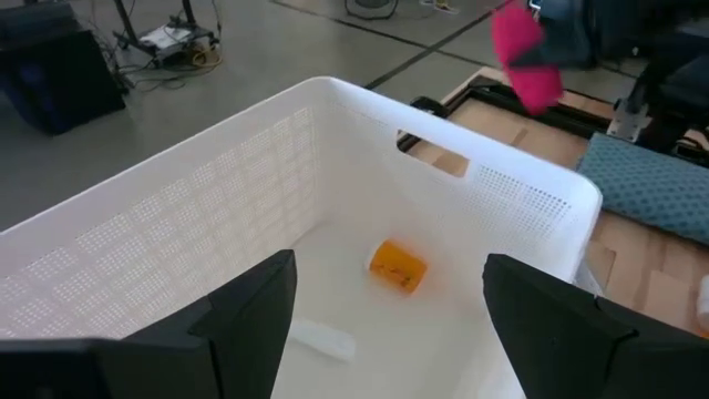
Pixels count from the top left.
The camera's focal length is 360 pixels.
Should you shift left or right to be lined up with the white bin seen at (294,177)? Left.
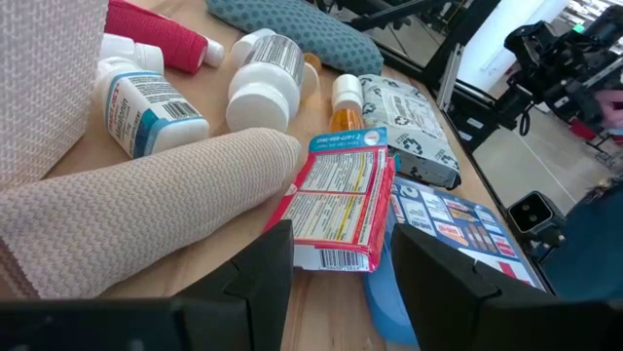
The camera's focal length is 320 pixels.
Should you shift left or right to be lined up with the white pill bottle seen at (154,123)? Left.
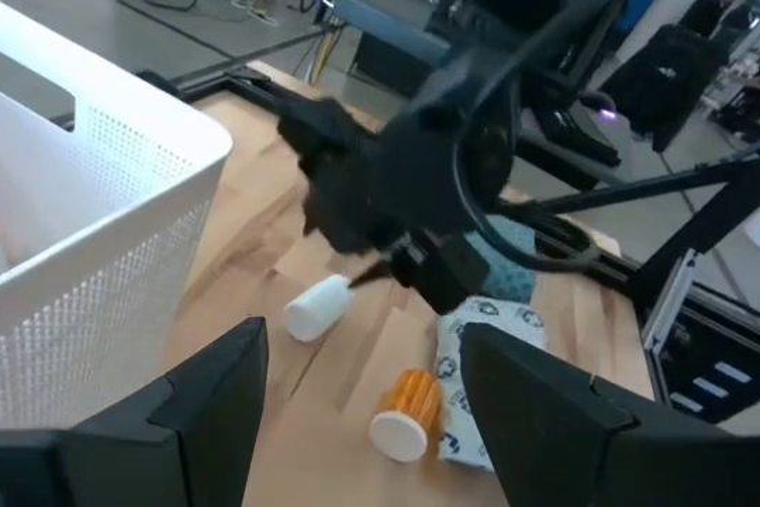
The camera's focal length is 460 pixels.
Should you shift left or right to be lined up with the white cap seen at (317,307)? Left.
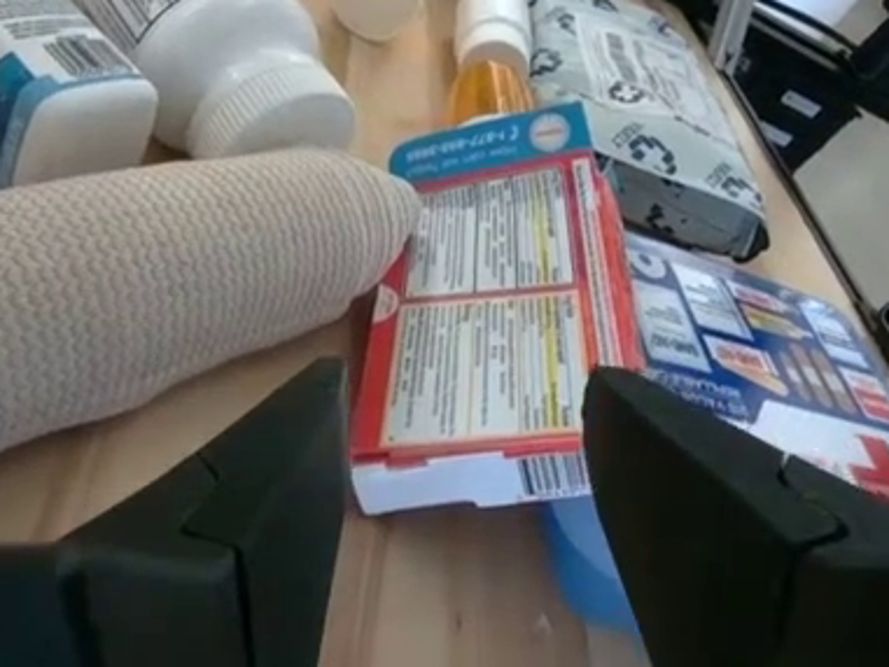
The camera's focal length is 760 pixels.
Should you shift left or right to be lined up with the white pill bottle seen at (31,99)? Left.
